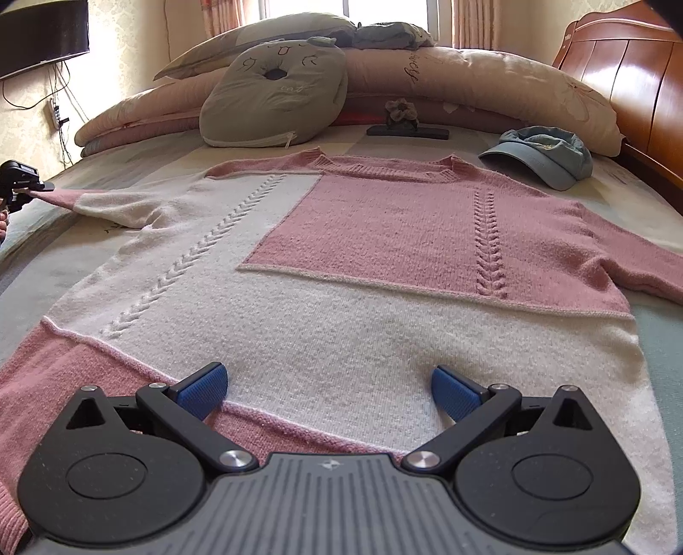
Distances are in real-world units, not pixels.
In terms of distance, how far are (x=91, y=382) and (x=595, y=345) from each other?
0.980ft

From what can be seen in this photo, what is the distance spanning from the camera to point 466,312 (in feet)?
0.572

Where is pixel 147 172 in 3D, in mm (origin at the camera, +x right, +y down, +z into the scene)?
(-352, -232, 506)

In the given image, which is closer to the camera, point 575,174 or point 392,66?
point 575,174

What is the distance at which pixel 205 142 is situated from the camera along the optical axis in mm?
641

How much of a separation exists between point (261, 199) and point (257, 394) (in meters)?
0.242

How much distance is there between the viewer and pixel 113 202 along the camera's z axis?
339mm

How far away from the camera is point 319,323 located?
176 mm

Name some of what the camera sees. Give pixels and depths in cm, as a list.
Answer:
- cushion [273,100]: 51.7 cm
- blue cap [539,156]: 36.9 cm
- sweater [341,273]: 20.9 cm

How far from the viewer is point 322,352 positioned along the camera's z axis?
0.160 m

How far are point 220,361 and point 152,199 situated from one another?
0.295 metres

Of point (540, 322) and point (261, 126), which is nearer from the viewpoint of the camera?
point (540, 322)

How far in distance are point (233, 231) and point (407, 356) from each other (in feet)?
0.633

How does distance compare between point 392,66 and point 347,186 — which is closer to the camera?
point 347,186

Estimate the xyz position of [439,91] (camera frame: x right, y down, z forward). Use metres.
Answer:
(0.250, -0.463, 0.592)

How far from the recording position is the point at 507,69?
0.542m

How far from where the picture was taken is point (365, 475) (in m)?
0.053

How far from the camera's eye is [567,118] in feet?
1.675
